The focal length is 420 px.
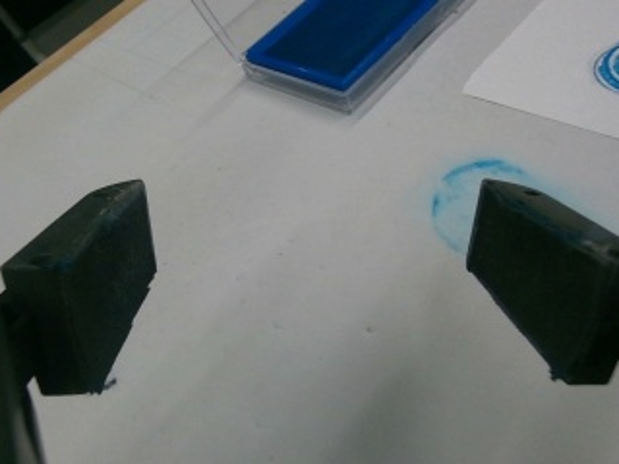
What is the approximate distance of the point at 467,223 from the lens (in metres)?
0.167

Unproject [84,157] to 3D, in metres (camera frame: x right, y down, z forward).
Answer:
(-0.151, -0.050, 0.273)

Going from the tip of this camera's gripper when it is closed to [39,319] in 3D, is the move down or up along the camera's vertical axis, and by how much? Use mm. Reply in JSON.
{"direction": "down", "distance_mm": 19}

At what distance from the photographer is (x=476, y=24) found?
23.6cm

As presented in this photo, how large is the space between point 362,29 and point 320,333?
177 mm

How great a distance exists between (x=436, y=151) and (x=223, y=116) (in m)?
0.131

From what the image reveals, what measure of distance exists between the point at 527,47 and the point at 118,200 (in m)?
0.214

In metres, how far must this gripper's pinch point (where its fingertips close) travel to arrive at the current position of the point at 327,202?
0.086

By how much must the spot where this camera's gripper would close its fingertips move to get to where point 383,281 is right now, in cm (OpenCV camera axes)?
(2.9, 2.3, 5.5)

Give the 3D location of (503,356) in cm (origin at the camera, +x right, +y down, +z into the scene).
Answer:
(6.2, 4.0, 13.6)

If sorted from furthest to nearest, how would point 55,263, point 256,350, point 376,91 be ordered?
point 376,91, point 256,350, point 55,263

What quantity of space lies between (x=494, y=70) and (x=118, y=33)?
331 mm

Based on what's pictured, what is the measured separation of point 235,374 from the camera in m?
0.157

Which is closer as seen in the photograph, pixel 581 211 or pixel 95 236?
pixel 95 236

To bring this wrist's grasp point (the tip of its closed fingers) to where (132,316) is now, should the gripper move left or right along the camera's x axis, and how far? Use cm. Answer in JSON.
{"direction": "left", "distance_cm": 3.7}

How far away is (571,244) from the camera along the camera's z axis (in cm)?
7.4

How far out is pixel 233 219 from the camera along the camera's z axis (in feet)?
0.664

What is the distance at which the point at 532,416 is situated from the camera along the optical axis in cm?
12.5

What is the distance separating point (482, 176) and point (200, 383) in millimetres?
141

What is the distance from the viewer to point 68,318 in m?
0.065

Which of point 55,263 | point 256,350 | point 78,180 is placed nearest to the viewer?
point 55,263

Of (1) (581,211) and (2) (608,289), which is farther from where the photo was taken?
(1) (581,211)

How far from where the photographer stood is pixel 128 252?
8.5 cm

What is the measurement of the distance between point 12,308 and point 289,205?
5.56 inches

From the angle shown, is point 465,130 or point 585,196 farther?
point 465,130

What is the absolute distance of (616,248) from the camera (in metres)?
0.072

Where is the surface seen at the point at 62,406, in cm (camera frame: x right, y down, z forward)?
(-10.2, 7.2, 16.8)
